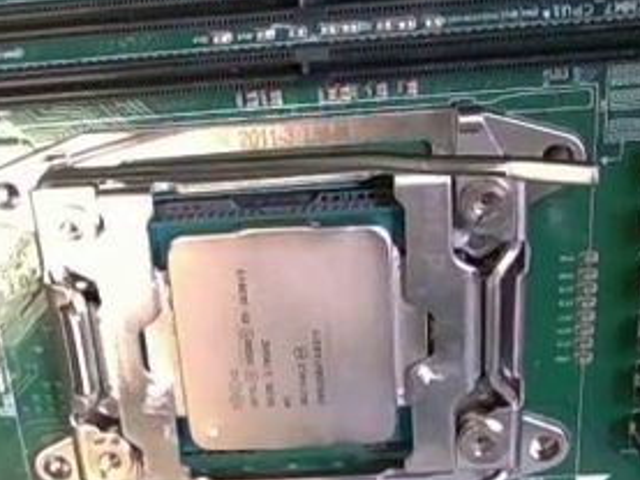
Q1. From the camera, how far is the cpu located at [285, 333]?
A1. 159 millimeters

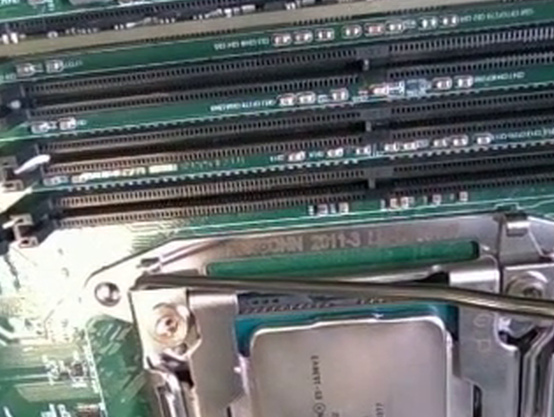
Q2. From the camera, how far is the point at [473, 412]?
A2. 140 millimeters

